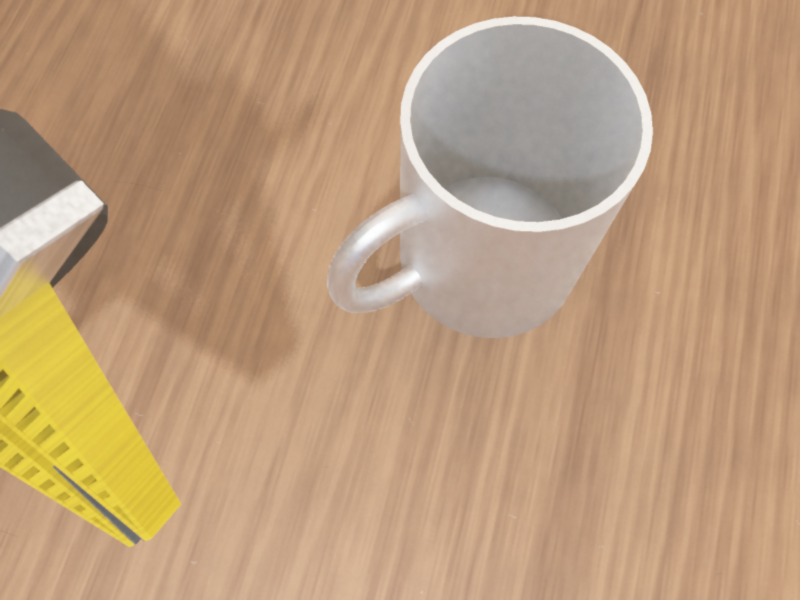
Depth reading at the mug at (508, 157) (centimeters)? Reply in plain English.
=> Its depth is about 32.3 centimeters.
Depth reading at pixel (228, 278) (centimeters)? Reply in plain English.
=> Its depth is about 32.7 centimeters.
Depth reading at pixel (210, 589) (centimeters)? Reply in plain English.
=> Its depth is about 28.3 centimeters.
